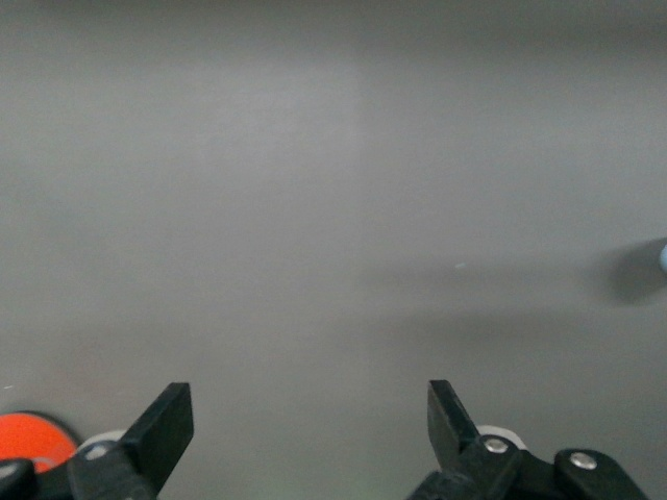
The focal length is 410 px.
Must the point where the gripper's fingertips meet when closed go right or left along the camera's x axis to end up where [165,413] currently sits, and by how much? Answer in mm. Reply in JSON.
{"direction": "left", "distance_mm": 45}

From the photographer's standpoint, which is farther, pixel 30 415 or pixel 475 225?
pixel 30 415

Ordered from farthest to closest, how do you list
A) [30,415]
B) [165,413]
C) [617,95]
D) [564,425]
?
[30,415] → [564,425] → [617,95] → [165,413]

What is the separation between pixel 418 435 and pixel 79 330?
541 millimetres

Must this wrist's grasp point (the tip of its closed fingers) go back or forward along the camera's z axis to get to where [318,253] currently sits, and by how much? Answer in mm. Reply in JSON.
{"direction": "forward", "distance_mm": 401}

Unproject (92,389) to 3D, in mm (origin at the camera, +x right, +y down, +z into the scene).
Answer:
(-386, 213, 632)

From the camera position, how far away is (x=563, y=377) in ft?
1.88

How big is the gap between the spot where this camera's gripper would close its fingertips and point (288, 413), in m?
0.49

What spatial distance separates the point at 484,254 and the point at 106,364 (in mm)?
587

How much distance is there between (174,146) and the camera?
55.2 cm

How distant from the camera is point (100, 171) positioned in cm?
56.6

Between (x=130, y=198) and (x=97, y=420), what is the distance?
36.5 cm

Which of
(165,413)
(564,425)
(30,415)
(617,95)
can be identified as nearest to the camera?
(165,413)

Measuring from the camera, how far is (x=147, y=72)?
1.760 ft

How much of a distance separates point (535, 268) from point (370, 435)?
1.129 feet

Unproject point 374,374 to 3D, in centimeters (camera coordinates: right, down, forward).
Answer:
(5.6, 17.6, 59.3)

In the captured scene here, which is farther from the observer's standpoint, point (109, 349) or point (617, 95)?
point (109, 349)

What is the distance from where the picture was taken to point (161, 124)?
1.797 feet

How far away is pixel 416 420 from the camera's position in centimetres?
60.1

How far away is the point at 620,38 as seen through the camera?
1.602ft

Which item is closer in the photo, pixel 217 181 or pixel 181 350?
pixel 217 181

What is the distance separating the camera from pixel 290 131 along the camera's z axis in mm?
537

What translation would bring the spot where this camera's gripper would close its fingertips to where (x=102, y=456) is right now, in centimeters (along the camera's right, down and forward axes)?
(-5.2, -0.8, -5.8)

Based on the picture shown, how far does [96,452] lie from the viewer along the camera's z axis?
4.04 inches

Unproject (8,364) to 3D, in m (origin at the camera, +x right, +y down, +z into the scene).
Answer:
(-0.519, 0.173, 0.634)

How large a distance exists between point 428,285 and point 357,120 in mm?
244

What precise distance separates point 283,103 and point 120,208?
0.28 meters
